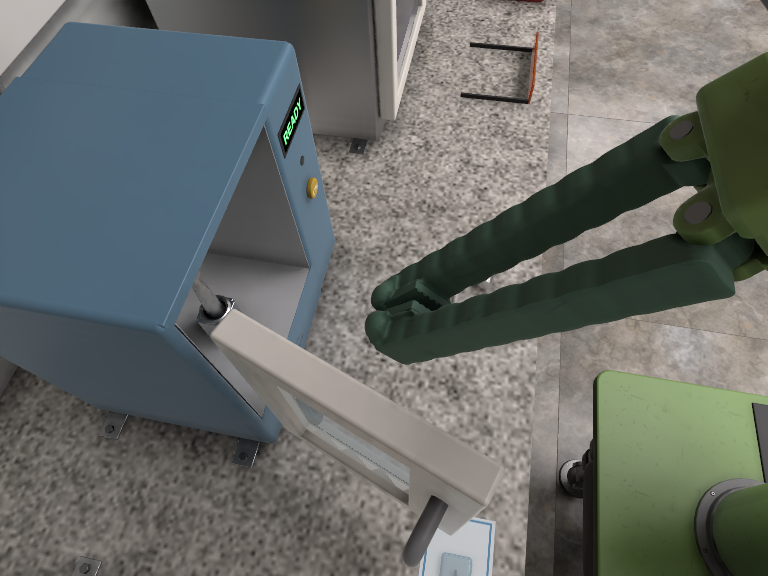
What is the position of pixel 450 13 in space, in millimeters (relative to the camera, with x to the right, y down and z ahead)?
(124, -512, 936)

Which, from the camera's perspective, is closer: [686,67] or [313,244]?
[313,244]

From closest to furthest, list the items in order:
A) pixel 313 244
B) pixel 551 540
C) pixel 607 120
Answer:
pixel 313 244
pixel 551 540
pixel 607 120

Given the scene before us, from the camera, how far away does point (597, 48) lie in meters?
2.227

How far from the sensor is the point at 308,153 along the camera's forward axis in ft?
1.674

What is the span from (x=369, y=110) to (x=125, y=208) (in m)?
0.460

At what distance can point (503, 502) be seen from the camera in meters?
0.517

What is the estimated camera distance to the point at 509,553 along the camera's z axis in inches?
19.45

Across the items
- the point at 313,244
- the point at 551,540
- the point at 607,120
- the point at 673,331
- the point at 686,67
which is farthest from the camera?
the point at 686,67

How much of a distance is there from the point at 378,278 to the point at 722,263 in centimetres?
49.1

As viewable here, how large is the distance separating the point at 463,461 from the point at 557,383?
1.324 metres

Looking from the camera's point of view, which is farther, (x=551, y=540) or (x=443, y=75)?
(x=551, y=540)

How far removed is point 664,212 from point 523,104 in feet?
4.038

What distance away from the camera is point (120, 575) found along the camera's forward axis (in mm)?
498

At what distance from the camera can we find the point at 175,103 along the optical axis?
39.3 centimetres

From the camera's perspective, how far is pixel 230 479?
0.539m

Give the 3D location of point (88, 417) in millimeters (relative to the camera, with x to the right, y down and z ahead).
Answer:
(-341, 150, 579)

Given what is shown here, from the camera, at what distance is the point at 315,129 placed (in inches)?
30.66

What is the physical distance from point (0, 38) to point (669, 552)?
1.114 meters

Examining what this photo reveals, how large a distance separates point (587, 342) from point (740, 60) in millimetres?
1582

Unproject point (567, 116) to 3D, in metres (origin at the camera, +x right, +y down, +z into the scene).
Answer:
(0.741, -0.693, 2.025)

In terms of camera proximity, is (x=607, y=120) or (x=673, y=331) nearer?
(x=673, y=331)

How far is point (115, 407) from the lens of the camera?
0.547 metres
